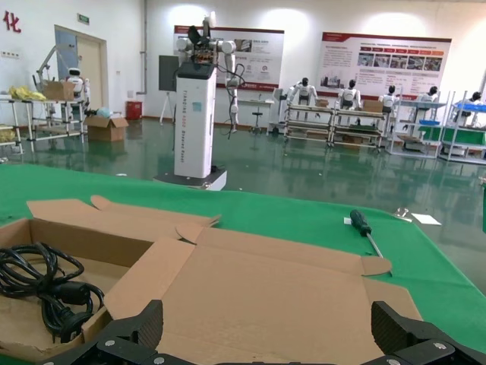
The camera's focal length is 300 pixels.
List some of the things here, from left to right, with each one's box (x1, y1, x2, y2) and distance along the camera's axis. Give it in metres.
1. black power cable: [0, 243, 104, 343]; 0.369 m
2. open cardboard box: [0, 200, 217, 361]; 0.454 m
3. metal shelf rack: [0, 99, 24, 154]; 4.083 m
4. white robot: [66, 68, 90, 111]; 4.994 m
5. green exit sign: [77, 14, 90, 25]; 5.628 m
6. open cardboard box: [92, 197, 421, 365]; 0.335 m
7. red box: [126, 101, 142, 120]; 6.824 m
8. white robot: [156, 13, 243, 190]; 2.552 m
9. metal shelf rack: [284, 105, 334, 145]; 6.415 m
10. white robot: [287, 78, 318, 120]; 6.222 m
11. white robot: [336, 80, 361, 125]; 5.973 m
12. screwdriver: [350, 210, 383, 258]; 0.648 m
13. white robot: [379, 85, 399, 133]; 5.686 m
14. metal shelf rack: [387, 93, 450, 159]; 5.633 m
15. white robot: [409, 86, 439, 122]; 5.409 m
16. white paper: [412, 213, 441, 225]; 2.891 m
17. white robot: [453, 92, 482, 127]; 5.117 m

